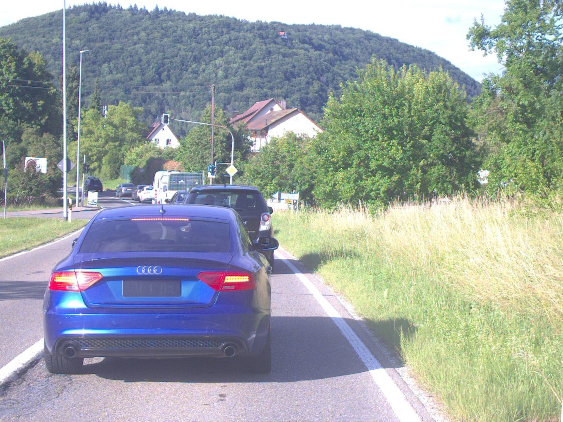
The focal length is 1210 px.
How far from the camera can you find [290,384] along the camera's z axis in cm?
946

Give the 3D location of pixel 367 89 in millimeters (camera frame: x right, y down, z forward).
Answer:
(3510, -4952, 49314)

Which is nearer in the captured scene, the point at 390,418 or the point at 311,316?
the point at 390,418

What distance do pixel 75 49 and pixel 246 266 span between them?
4609cm

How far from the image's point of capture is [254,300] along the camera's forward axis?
9.00 metres

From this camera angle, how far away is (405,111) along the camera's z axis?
47.4 metres

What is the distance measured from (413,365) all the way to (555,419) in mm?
2883

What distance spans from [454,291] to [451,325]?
5052 millimetres

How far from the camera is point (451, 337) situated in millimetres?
11146

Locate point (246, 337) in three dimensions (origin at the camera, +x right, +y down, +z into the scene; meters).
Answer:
(-0.26, 0.93, 8.89)

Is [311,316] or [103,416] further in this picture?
[311,316]

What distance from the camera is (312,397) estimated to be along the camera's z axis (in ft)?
28.9

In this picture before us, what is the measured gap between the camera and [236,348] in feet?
29.1

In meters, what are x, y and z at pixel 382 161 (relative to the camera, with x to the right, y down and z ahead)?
(3.92, -1.91, 46.83)

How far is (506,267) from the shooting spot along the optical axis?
15.3 m

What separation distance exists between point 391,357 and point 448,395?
2.74m

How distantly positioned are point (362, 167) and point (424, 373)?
3755 cm

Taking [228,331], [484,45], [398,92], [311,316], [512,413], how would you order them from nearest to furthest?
[512,413], [228,331], [311,316], [484,45], [398,92]

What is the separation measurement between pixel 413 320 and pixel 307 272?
30.3 feet

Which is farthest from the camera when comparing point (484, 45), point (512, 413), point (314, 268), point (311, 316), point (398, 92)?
point (398, 92)

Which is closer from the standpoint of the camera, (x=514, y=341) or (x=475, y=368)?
(x=475, y=368)

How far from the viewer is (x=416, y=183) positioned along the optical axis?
47.2 metres

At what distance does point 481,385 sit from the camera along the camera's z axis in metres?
8.68
